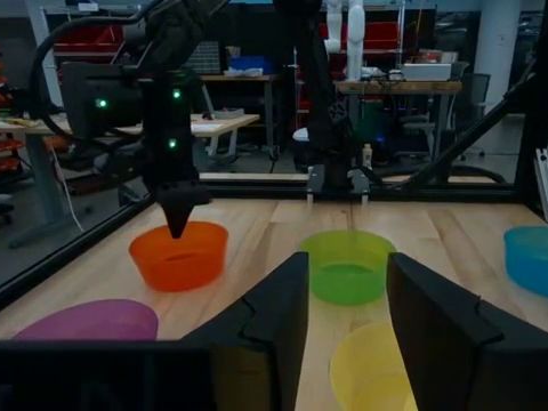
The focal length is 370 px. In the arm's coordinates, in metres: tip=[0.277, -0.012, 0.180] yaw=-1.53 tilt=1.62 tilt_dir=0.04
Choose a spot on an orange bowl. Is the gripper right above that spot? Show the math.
Orange bowl: at (179, 263)
Spot straight below the gripper: below the image
Gap right in the image ≈ -0.175 m
Gap up in the image ≈ 0.298 m
Image right, in the arm's axes = (cos(yaw), sin(yaw)) = (cos(-1.53), sin(-1.53)) = (0.041, -0.999)
Image up, in the arm's axes = (-sin(yaw), cos(yaw)) = (0.999, 0.041)
Move = gap right · image right + gap up · image up = -0.175 · (0.041, -0.999) + 0.298 · (0.999, 0.041) = (0.291, 0.187) m
Goal = tip + move = (0.277, -0.012) + (0.291, 0.187) = (0.568, 0.175) m
Length of the move = √(0.291² + 0.187²) = 0.346 m
Lined up (within 0.02 m)? 0.346 ≥ 0.02, so no
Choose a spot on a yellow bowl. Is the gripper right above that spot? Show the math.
Yellow bowl: at (370, 383)
Spot straight below the gripper: below the image
Gap right in the image ≈ 0.033 m
Gap up in the image ≈ 0.153 m
Image right, in the arm's axes = (cos(yaw), sin(yaw)) = (cos(-1.53), sin(-1.53)) = (0.041, -0.999)
Image up, in the arm's axes = (-sin(yaw), cos(yaw)) = (0.999, 0.041)
Move = gap right · image right + gap up · image up = 0.033 · (0.041, -0.999) + 0.153 · (0.999, 0.041) = (0.154, -0.027) m
Goal = tip + move = (0.277, -0.012) + (0.154, -0.027) = (0.431, -0.039) m
Length of the move = √(0.154² + (-0.027)²) = 0.156 m
Lined up (within 0.02 m)? 0.156 ≥ 0.02, so no
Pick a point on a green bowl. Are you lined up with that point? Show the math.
Green bowl: at (347, 252)
Spot straight below the gripper: below the image
Gap right in the image ≈ 0.028 m
Gap up in the image ≈ 0.358 m
Image right, in the arm's axes = (cos(yaw), sin(yaw)) = (cos(-1.53), sin(-1.53)) = (0.041, -0.999)
Image up, in the arm's axes = (-sin(yaw), cos(yaw)) = (0.999, 0.041)
Move = gap right · image right + gap up · image up = 0.028 · (0.041, -0.999) + 0.358 · (0.999, 0.041) = (0.359, -0.013) m
Goal = tip + move = (0.277, -0.012) + (0.359, -0.013) = (0.636, -0.025) m
Length of the move = √(0.359² + (-0.013)²) = 0.359 m
Lined up (within 0.02 m)? 0.359 ≥ 0.02, so no
